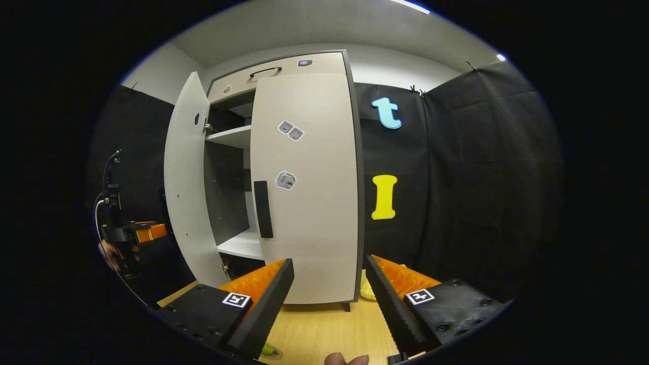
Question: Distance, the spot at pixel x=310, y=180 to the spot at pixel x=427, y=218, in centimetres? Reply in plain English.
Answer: Measured in 3D, the distance from the spot at pixel x=310, y=180 to the spot at pixel x=427, y=218 is 104.5 cm.

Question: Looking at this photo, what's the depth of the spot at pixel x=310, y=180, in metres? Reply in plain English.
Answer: The distance from the camera to the spot at pixel x=310, y=180 is 0.393 m.

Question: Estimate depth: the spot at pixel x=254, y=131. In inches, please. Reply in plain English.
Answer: The estimated depth of the spot at pixel x=254, y=131 from the camera is 15.5 in.

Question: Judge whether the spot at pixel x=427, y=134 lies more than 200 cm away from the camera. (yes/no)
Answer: No.

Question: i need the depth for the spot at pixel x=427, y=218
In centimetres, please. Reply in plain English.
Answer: The camera is separated from the spot at pixel x=427, y=218 by 101.6 cm.

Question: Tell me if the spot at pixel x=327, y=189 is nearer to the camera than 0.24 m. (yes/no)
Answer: No.

